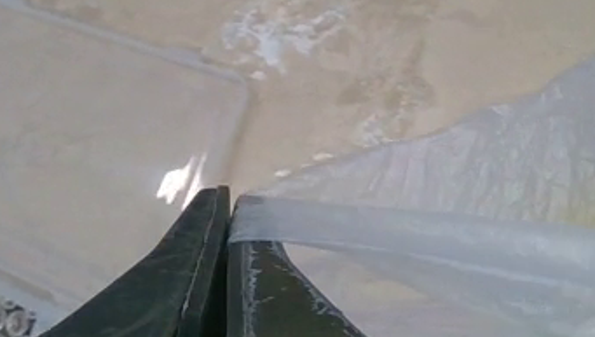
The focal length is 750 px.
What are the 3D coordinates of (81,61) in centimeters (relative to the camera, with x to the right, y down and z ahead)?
(-12.3, -6.0, 41.7)

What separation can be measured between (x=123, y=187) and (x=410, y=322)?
0.16 m

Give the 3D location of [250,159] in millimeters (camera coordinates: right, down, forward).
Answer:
(-25, -5, 387)

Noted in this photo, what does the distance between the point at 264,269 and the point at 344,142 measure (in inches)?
10.82

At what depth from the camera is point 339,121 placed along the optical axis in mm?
379

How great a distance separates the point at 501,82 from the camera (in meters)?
0.36

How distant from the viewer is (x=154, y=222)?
0.40 metres

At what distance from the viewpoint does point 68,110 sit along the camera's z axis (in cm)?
41.5

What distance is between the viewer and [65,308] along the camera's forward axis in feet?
1.27

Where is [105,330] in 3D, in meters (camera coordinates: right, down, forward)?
(-0.021, 0.017, 0.083)

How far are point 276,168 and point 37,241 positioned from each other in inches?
5.48

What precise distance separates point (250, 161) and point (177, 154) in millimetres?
41

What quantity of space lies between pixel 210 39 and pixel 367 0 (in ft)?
0.28

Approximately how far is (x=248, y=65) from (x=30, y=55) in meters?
0.13

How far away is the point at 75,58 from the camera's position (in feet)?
1.37

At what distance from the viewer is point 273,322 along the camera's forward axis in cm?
8.7

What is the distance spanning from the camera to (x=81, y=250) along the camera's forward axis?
40.3cm

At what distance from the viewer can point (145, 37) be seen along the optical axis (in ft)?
1.34
